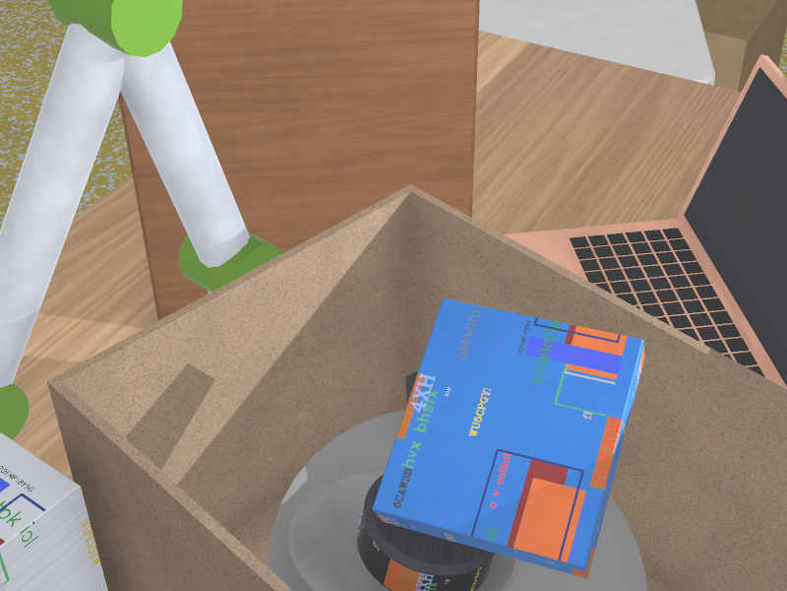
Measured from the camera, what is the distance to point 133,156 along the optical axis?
94.1 cm

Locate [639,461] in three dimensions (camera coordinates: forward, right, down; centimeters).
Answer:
(77.9, 16.6, 11.2)

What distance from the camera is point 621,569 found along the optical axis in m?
0.75

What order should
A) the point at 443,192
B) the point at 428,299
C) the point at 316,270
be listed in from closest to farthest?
the point at 316,270 < the point at 428,299 < the point at 443,192

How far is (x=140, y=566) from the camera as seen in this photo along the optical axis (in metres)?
0.71

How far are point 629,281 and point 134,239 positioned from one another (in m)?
0.49

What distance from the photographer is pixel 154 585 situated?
701 mm

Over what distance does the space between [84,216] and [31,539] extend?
602 mm

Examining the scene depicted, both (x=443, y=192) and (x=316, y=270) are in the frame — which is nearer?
(x=316, y=270)

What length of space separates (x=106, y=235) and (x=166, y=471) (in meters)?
0.46

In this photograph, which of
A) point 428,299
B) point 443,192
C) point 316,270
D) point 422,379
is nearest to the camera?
point 422,379

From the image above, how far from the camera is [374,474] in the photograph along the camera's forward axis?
0.76m

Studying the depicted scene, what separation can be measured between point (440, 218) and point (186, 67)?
241 mm

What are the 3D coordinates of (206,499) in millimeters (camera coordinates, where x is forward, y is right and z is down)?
(824, -134, 146)

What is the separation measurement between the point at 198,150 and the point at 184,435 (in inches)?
7.60

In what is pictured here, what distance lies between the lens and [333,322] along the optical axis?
83.7 cm

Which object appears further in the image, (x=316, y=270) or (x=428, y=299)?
(x=428, y=299)

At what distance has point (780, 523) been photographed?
707 mm

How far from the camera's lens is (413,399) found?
2.233ft

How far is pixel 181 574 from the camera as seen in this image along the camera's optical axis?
2.144 feet

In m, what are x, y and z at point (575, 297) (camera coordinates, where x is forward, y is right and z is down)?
(0.753, 0.118, 0.002)

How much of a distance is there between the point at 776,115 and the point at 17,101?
90.91 inches

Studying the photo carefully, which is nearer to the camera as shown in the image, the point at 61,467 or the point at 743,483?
the point at 743,483
